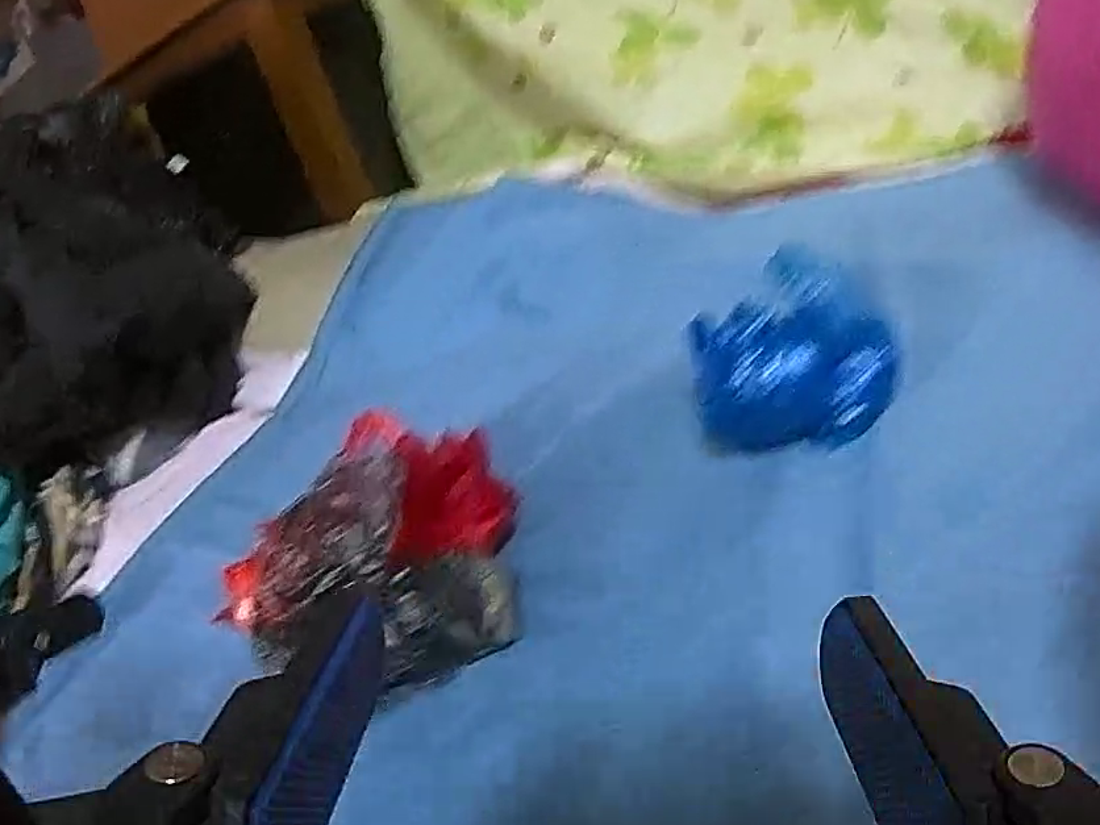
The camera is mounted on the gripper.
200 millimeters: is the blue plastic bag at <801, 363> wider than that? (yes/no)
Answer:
no
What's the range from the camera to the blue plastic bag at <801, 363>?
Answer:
Looking through the camera, the blue plastic bag at <801, 363> is about 356 millimeters away.
